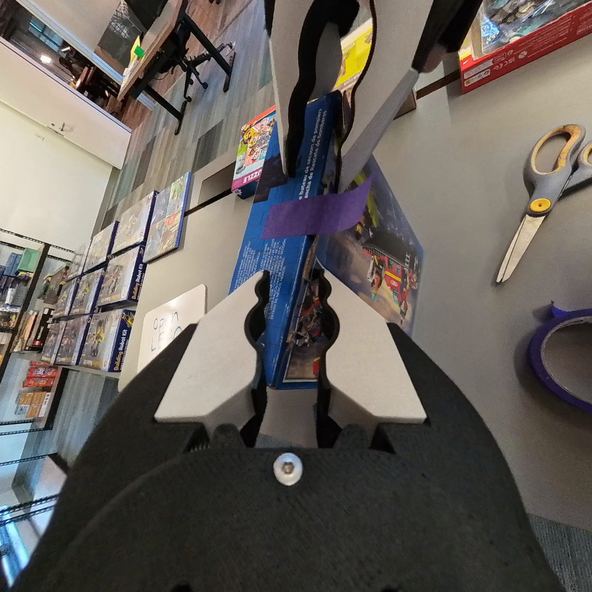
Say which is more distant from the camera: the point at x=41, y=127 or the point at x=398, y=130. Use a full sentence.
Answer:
Between the point at x=41, y=127 and the point at x=398, y=130, the object deeper in the scene is the point at x=41, y=127.
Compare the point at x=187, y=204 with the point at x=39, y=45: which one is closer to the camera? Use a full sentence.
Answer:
In the comparison between the point at x=187, y=204 and the point at x=39, y=45, the closer to the camera is the point at x=187, y=204.
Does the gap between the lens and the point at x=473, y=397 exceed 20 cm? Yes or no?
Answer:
Yes.
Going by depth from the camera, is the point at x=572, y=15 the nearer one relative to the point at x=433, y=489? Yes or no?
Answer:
No.
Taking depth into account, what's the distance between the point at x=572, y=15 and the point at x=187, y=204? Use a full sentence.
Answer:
A string stretched from the point at x=572, y=15 to the point at x=187, y=204 would measure 89.9 cm.
